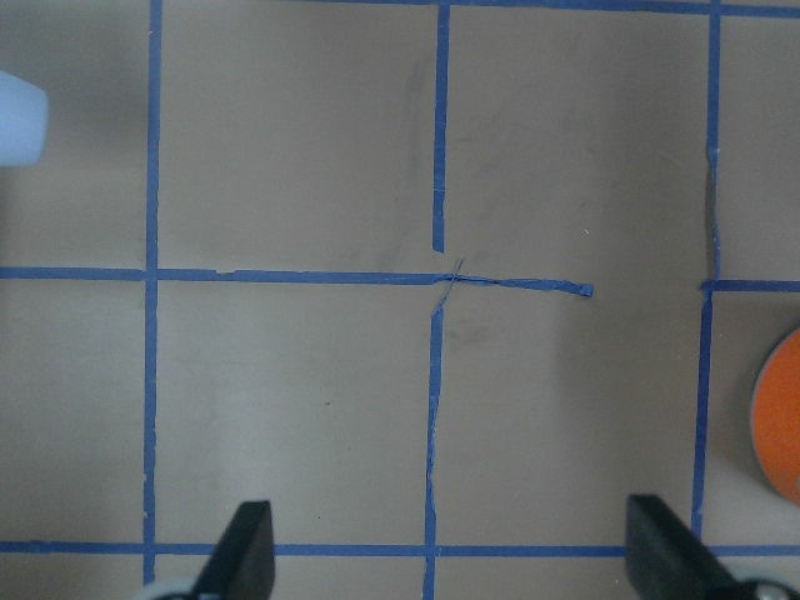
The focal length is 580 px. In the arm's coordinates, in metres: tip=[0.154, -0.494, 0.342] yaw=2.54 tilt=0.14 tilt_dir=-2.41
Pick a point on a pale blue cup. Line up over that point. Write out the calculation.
Pale blue cup: at (23, 103)
Where the gripper would land: (405, 377)
Error right in the picture: about -0.268 m
Error up in the picture: about 0.209 m
Picture right, in the arm's axes = (cos(yaw), sin(yaw)) = (cos(2.54), sin(2.54)) = (-0.824, 0.566)
Picture up, in the arm's axes = (-sin(yaw), cos(yaw)) = (-0.566, -0.824)
Move = error right * picture right + error up * picture up = -0.268 * (-0.824, 0.566) + 0.209 * (-0.566, -0.824) = (0.103, -0.324) m
New position = tip + move = (0.154, -0.494) + (0.103, -0.324) = (0.257, -0.818) m
Distance to move = sqrt(0.103^2 + (-0.324)^2) = 0.340 m
Lined up before the move (within 0.02 m)? 0.340 >= 0.02, so no
